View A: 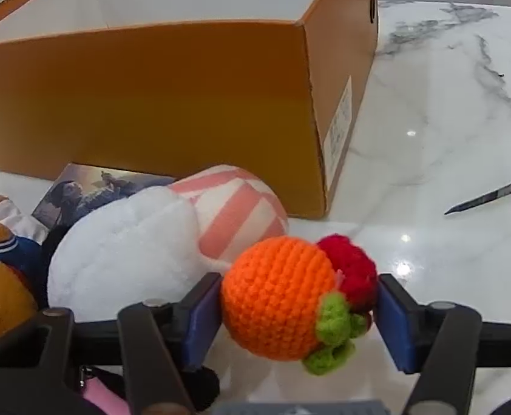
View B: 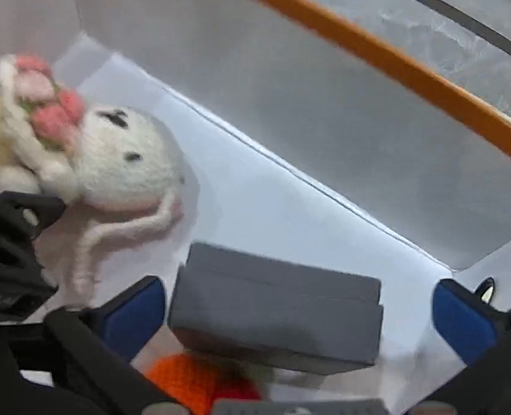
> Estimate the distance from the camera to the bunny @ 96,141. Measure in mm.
I'd say 200 mm.
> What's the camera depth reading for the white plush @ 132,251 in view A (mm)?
About 168 mm from the camera.
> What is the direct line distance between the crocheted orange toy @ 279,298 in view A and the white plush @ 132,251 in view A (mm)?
I get 71 mm.
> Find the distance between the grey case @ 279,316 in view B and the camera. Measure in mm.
That's 162 mm.
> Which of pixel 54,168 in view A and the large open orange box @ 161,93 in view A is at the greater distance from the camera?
I think pixel 54,168 in view A.
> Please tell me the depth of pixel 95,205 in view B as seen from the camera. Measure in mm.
It's 208 mm away.
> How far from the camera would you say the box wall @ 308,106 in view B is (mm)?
About 220 mm.
